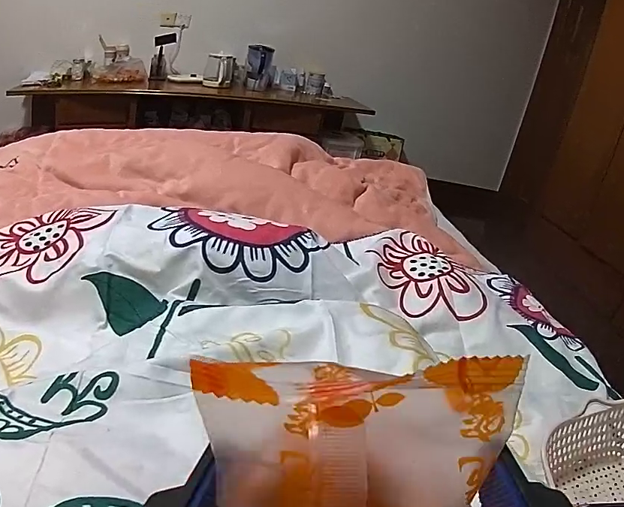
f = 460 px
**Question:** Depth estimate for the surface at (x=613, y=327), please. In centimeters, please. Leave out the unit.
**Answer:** 184

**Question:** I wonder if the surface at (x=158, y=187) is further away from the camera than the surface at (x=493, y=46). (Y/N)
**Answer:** N

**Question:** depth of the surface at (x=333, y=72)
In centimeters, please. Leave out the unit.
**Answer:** 287

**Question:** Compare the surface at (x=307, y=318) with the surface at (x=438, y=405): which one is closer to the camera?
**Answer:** surface at (x=438, y=405)

